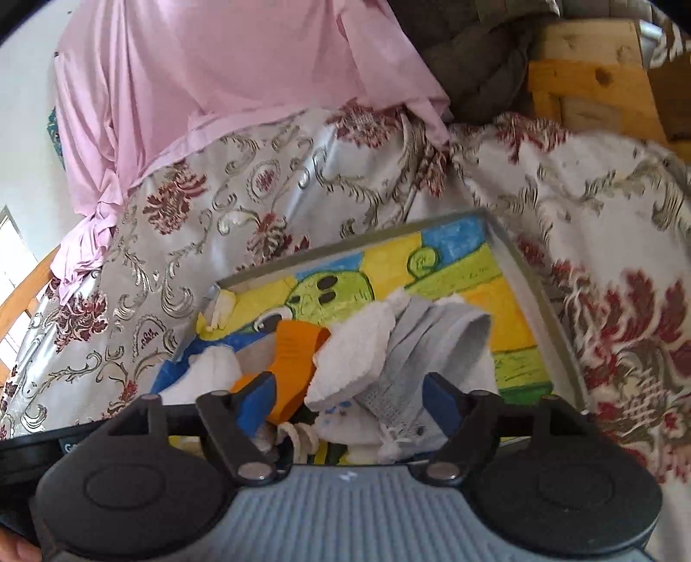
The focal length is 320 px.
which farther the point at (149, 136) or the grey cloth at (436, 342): point at (149, 136)
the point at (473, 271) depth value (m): 0.296
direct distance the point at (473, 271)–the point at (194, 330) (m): 0.322
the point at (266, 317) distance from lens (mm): 365
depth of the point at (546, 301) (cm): 19.7
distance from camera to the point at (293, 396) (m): 0.212
